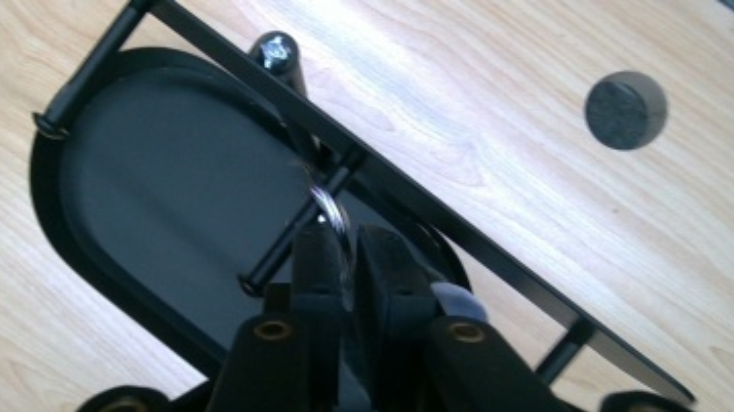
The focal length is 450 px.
Q: width check, the small black round disc vs 1 in: is it wider
A: Yep.
